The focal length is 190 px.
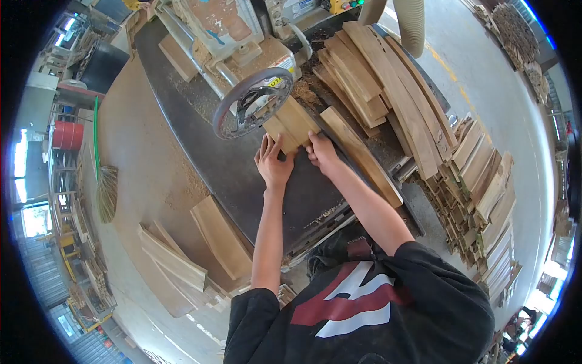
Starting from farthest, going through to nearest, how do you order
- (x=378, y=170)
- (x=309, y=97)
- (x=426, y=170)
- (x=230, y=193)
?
(x=230, y=193) → (x=309, y=97) → (x=378, y=170) → (x=426, y=170)

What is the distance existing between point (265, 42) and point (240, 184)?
429 millimetres

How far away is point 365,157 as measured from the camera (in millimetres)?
482

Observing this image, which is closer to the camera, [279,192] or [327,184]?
[279,192]

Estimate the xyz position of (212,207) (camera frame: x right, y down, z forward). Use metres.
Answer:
(-0.279, 0.101, 0.571)

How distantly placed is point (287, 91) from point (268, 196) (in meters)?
0.27

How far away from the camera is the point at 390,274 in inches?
11.90

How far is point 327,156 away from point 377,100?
204 millimetres

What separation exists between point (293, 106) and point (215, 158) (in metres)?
0.30

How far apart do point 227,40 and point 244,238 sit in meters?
0.58

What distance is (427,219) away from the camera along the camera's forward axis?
4.235 ft

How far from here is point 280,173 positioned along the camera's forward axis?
1.660 ft

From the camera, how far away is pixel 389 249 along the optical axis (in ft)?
1.14

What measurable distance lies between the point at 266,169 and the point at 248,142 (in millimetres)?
126

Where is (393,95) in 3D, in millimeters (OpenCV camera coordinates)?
(251, -211, 401)

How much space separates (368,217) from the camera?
398 mm

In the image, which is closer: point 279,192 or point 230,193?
point 279,192

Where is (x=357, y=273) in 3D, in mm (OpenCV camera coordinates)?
(137, 216, 363)

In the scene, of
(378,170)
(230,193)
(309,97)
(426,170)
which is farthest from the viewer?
(230,193)

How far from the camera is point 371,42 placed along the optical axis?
0.39 m

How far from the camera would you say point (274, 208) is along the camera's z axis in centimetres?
48.5

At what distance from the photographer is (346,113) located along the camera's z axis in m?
0.53
